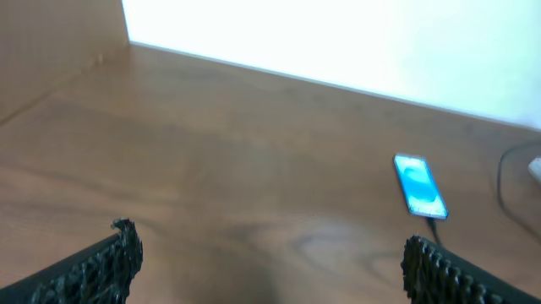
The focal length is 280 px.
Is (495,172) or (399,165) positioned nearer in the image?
(399,165)

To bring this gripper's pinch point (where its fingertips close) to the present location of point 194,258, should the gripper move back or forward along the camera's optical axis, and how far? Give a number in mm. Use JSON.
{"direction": "forward", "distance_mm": 300}

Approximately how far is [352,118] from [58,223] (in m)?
0.64

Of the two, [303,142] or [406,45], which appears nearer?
[303,142]

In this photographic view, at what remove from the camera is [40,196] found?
16.84 inches

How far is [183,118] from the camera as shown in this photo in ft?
2.03

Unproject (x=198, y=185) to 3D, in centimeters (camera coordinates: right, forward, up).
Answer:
(-13.3, 49.0, -5.9)

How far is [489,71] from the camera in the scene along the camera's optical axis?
75.8cm

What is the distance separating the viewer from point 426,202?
0.53m

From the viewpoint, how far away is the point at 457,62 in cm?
75.3

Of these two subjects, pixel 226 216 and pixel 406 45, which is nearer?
pixel 226 216

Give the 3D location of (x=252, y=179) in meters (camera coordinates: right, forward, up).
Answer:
(-0.039, 0.519, -0.051)

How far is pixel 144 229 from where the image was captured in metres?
0.42

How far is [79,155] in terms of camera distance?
0.50 metres

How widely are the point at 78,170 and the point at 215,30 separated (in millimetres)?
526

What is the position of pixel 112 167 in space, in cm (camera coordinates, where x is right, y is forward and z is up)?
(-28.9, 48.9, -2.7)

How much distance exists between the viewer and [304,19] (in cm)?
73.6

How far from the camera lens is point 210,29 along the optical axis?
0.79 metres

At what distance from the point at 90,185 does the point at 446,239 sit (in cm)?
62.3

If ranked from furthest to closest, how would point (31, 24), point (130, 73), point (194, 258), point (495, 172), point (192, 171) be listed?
1. point (130, 73)
2. point (495, 172)
3. point (31, 24)
4. point (192, 171)
5. point (194, 258)

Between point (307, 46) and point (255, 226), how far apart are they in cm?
55.6

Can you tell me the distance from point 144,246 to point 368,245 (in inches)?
13.75

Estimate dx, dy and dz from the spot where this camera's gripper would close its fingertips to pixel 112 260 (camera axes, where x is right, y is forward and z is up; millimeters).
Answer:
(-48, -12, 1)

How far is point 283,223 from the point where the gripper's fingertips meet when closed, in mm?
374

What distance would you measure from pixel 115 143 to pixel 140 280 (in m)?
0.29

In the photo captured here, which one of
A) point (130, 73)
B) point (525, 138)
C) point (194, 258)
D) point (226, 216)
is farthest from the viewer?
point (525, 138)

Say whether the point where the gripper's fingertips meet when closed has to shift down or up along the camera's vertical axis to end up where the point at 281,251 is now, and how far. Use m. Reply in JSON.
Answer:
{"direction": "down", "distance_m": 0.119}
